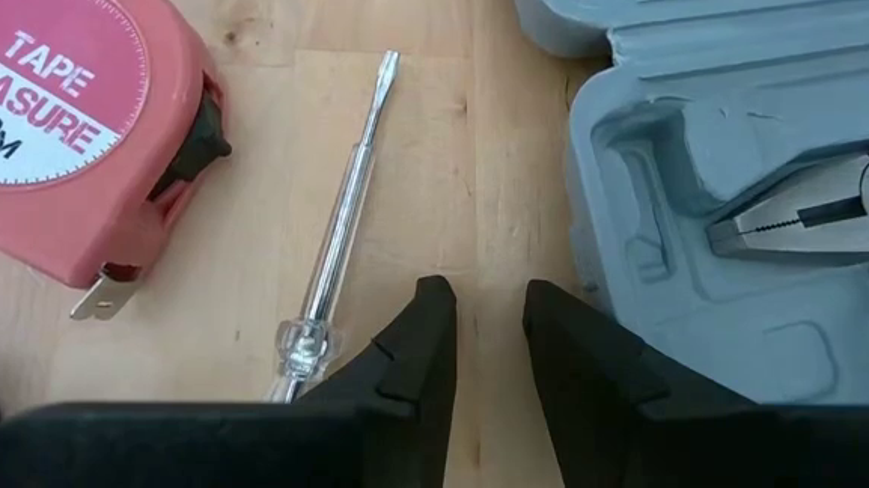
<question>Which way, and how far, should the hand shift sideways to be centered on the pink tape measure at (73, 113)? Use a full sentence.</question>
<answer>The left/right displacement of the pink tape measure at (73, 113) relative to the tool tip is 7.9 centimeters left.</answer>
